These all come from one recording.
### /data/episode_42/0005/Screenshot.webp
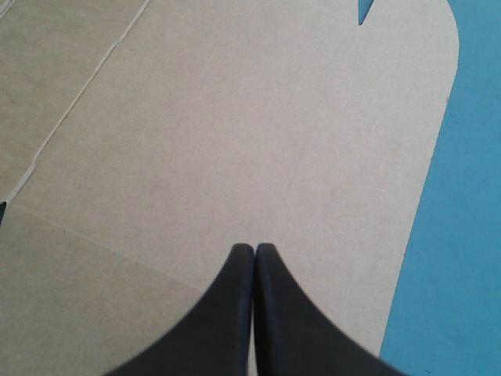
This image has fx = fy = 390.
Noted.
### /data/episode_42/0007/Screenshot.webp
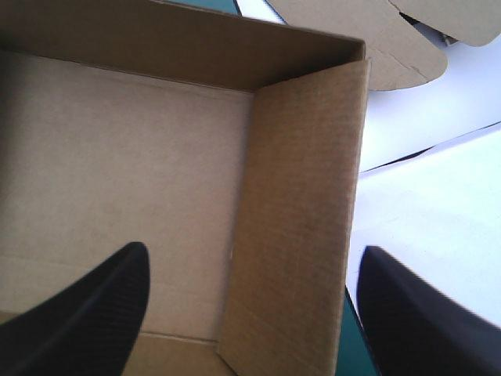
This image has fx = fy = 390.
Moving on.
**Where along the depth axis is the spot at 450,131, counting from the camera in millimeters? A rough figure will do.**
287 mm

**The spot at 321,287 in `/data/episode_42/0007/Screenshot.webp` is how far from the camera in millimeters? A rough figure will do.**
174 mm

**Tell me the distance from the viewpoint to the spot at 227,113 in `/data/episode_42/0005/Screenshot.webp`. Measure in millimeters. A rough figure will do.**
323 mm

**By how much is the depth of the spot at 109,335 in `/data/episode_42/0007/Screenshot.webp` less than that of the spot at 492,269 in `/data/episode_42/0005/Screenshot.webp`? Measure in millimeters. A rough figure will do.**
215 mm

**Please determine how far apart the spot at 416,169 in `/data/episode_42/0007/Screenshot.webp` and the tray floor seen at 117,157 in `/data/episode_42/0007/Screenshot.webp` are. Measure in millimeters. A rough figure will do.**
212 mm

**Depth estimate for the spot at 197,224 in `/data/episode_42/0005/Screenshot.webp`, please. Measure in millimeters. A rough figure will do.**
290 mm

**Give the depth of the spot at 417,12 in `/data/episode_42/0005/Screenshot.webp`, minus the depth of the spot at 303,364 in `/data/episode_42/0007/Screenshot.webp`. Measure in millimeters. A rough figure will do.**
201 mm

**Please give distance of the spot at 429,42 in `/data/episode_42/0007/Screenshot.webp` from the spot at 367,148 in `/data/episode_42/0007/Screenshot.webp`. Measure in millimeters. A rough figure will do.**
87 mm

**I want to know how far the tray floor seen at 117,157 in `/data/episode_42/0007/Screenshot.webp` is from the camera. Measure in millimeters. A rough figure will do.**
269 mm

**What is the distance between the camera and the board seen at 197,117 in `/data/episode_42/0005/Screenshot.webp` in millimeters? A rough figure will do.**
318 mm

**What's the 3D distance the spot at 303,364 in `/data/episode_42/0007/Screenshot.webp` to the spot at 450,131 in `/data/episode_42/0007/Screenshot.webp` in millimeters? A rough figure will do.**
202 mm

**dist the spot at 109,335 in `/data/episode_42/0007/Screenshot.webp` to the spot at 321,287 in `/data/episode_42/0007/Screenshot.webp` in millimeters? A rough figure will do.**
105 mm

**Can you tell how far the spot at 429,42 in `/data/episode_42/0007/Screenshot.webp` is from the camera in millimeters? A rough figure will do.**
280 mm

